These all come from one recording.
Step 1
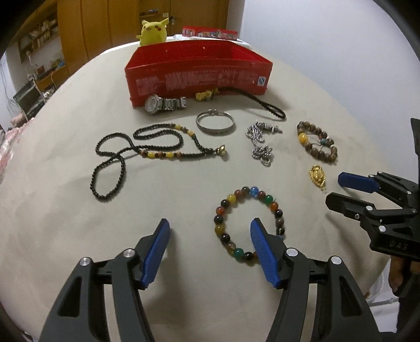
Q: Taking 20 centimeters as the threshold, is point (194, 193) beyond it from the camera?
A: no
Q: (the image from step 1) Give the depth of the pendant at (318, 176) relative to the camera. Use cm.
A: 15.7 centimeters
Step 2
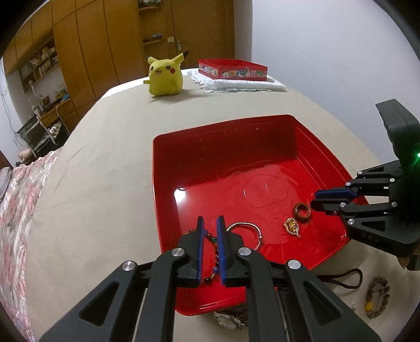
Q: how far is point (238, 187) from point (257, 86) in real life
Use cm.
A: 47.9 centimeters
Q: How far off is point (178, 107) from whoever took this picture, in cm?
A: 43.6 centimeters
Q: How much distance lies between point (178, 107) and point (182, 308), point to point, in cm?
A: 46.9 centimeters
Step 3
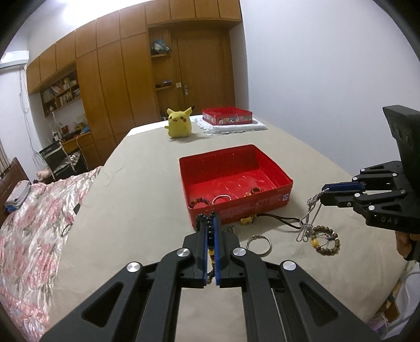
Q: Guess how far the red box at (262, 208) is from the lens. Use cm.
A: 34.9 centimeters
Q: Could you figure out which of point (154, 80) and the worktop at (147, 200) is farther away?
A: point (154, 80)
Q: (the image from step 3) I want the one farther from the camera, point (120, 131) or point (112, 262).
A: point (120, 131)
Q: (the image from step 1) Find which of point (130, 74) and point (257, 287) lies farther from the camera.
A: point (130, 74)
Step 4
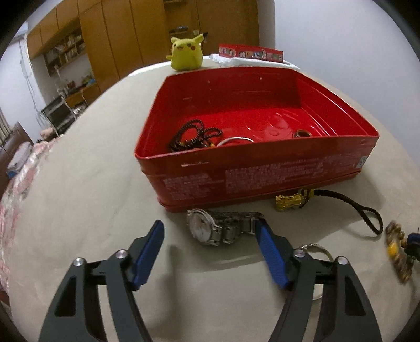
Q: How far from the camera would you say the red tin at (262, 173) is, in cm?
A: 11.5 centimeters
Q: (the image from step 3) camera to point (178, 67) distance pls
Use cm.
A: 217.9 centimeters
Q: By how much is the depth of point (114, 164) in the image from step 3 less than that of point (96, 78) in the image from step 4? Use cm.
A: 81.4 centimeters
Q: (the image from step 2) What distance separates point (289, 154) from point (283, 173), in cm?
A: 5.5 centimeters
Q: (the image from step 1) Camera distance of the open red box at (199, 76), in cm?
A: 20.9 centimeters
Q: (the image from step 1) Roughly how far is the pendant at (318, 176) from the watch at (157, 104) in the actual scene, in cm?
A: 22.7 centimeters
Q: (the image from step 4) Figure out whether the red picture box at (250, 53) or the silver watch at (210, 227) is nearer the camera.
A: the silver watch
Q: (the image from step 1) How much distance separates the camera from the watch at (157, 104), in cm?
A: 19.8 centimeters
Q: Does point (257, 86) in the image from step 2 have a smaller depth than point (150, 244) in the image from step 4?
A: no
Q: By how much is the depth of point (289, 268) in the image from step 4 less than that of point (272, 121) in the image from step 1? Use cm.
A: 15.0 centimeters
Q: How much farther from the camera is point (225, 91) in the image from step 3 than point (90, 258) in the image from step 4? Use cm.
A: 251.2 centimeters
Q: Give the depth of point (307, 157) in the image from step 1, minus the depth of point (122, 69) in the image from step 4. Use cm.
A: -130.0 centimeters
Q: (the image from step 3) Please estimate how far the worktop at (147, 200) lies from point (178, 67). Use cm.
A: 261.6 centimeters
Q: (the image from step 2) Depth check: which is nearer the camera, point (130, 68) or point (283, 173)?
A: point (283, 173)
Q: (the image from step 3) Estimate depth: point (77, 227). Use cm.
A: 34.3 centimeters
